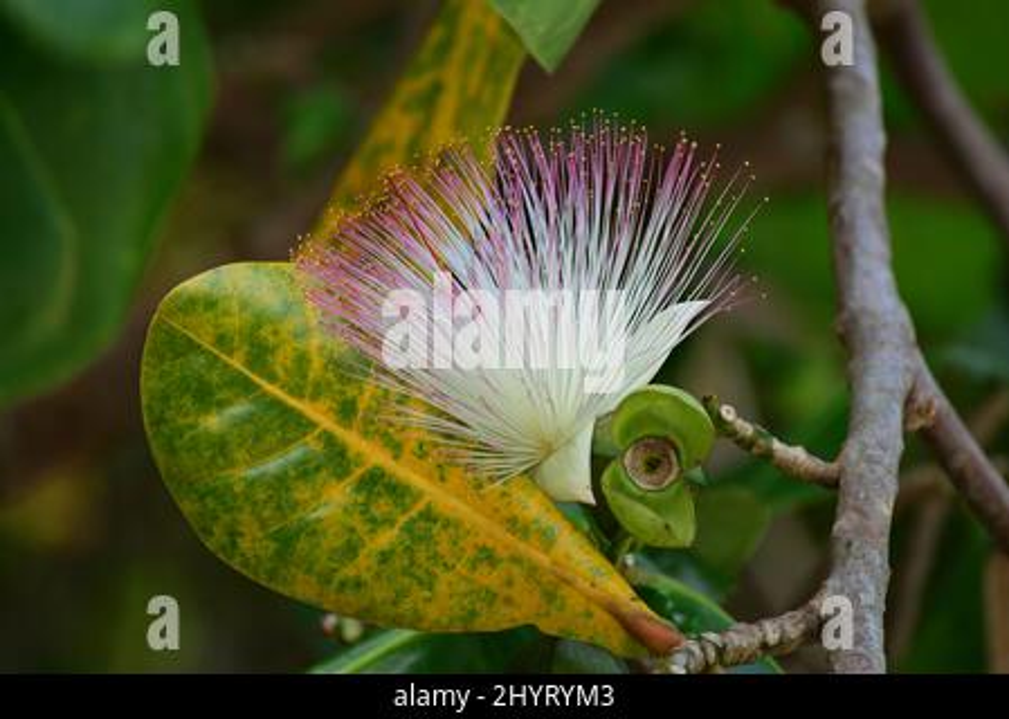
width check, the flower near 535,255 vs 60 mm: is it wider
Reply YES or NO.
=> YES
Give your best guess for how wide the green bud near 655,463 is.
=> About 28 mm
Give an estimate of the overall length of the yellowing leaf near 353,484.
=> About 160 mm
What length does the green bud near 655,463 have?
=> About 42 mm
